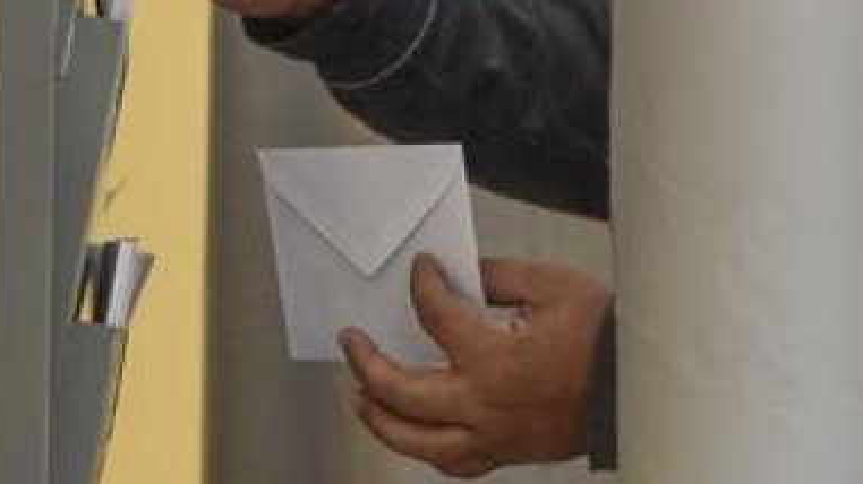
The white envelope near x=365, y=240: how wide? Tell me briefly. I'd say 0.12m.
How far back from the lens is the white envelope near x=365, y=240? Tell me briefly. I'd estimate 1.85m.
